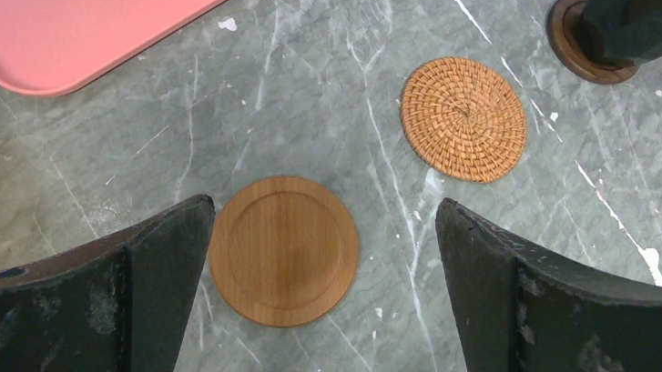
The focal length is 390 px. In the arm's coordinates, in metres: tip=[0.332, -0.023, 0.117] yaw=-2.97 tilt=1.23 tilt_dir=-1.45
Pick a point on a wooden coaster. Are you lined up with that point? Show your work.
Wooden coaster: at (284, 237)
Going straight down, the gripper lands at: (304, 236)
Error right in the image ~ -0.011 m
Error up in the image ~ -0.001 m
Image right, in the arm's axes = (cos(yaw), sin(yaw)) = (cos(-2.97), sin(-2.97)) = (-0.985, -0.171)
Image up, in the arm's axes = (-sin(yaw), cos(yaw)) = (0.171, -0.985)
Move = error right * image right + error up * image up = -0.011 * (-0.985, -0.171) + (-0.001) * (0.171, -0.985) = (0.011, 0.003) m
Target = tip + move = (0.332, -0.023) + (0.011, 0.003) = (0.343, -0.020) m
Distance to move = sqrt(0.011**2 + 0.003**2) = 0.011 m
Lined up (within 0.02 m)? 0.011 < 0.02, so yes
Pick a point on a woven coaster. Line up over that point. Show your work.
Woven coaster: at (463, 122)
Going straight down, the gripper lands at: (304, 236)
Error right in the image ~ 0.114 m
Error up in the image ~ 0.087 m
Image right, in the arm's axes = (cos(yaw), sin(yaw)) = (cos(-2.97), sin(-2.97)) = (-0.985, -0.171)
Image up, in the arm's axes = (-sin(yaw), cos(yaw)) = (0.171, -0.985)
Move = error right * image right + error up * image up = 0.114 * (-0.985, -0.171) + 0.087 * (0.171, -0.985) = (-0.097, -0.105) m
Target = tip + move = (0.332, -0.023) + (-0.097, -0.105) = (0.235, -0.128) m
Distance to move = sqrt((-0.097)**2 + (-0.105)**2) = 0.143 m
Lined up already (within 0.02 m)? 0.143 >= 0.02, so no
